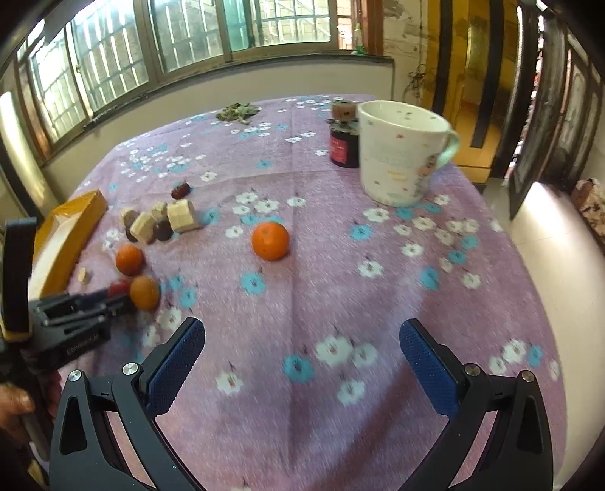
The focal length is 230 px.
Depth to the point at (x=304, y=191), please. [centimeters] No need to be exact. 28 cm
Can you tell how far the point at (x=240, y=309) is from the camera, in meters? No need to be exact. 0.19 m
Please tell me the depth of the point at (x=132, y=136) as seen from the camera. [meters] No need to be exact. 1.06 m
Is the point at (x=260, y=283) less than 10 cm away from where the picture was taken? No
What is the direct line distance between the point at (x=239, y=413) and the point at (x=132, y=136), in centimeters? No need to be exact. 163 cm
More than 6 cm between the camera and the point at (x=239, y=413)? Yes
